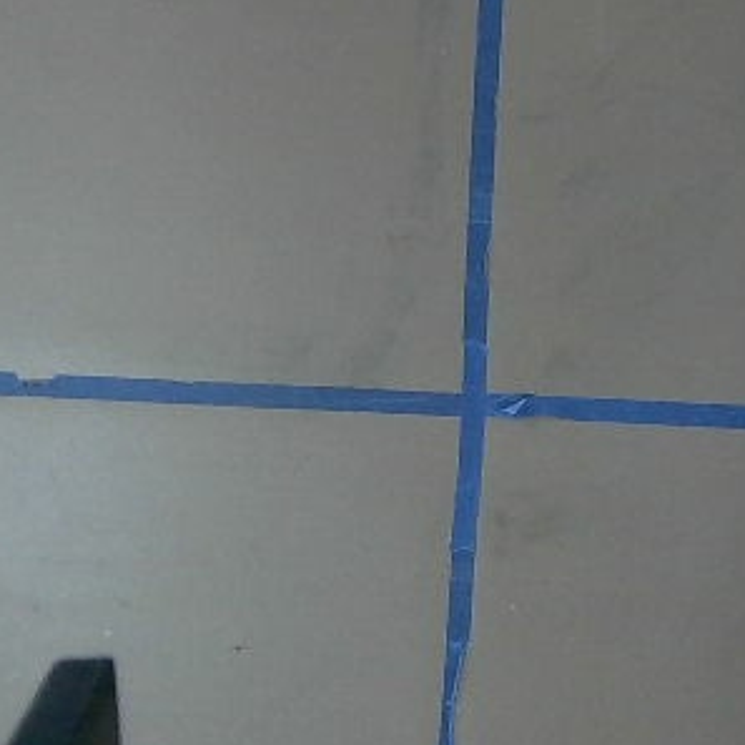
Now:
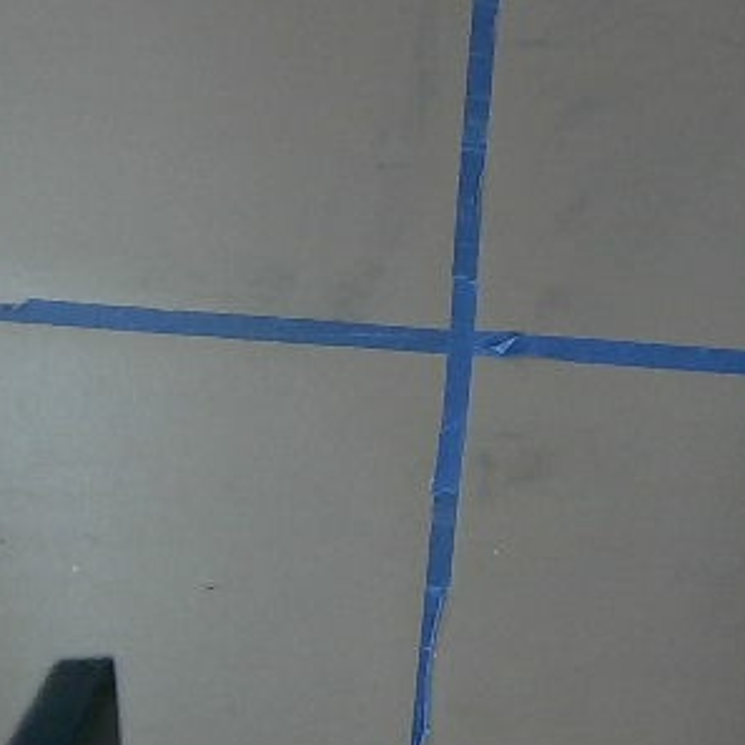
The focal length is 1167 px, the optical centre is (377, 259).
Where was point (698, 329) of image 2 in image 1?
[701, 386]
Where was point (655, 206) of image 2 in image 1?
[656, 270]
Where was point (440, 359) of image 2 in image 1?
[454, 422]
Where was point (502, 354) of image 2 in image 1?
[514, 415]
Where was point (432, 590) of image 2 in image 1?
[453, 646]
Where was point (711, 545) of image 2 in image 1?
[722, 595]
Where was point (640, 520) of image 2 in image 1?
[652, 573]
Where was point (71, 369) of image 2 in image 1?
[99, 441]
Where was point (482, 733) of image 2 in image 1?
out of view
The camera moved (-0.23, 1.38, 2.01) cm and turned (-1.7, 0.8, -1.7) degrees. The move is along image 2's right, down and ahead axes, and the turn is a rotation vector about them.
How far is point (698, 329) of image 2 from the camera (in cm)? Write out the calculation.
Match in image 1: (701, 386)
Lens distortion: small
Corrected for the turn = (701, 386) rotated by (1.7, -0.8, 1.7) degrees = (679, 360)
Disparity in y = 360 - 329 = 31 px
Pixels from centre = 360 - 259 = 101 px
Depth = (focal length * move down - pixels from centre * move ahead) / disparity = (1167 * 1.38 - 101 * 2.01) / 31 = (1610.46 - 203.01) / 31 = 1407.45 / 31 = 45.4 cm
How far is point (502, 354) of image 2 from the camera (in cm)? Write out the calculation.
Match in image 1: (514, 415)
Lens distortion: small
Corrected for the turn = (514, 415) rotated by (1.7, -0.8, 1.7) degrees = (493, 383)
Disparity in y = 383 - 354 = 29 px
Pixels from centre = 383 - 259 = 124 px
Depth = (focal length * move down - pixels from centre * move ahead) / disparity = (1167 * 1.38 - 124 * 2.01) / 29 = (1610.46 - 249.24) / 29 = 1361.22 / 29 = 46.9 cm
